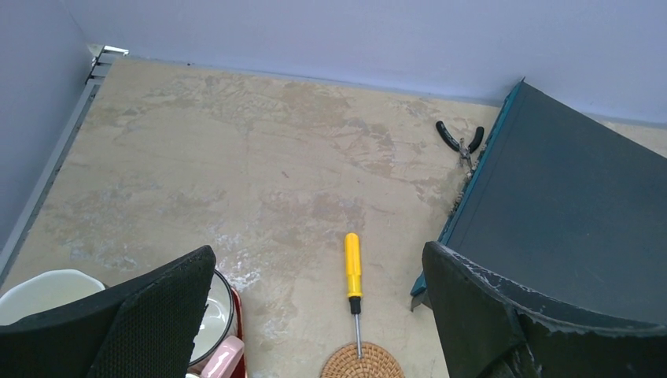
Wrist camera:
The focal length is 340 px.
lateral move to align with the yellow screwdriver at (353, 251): 2.7 centimeters right.
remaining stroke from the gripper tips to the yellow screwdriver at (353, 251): 14.8 centimeters.
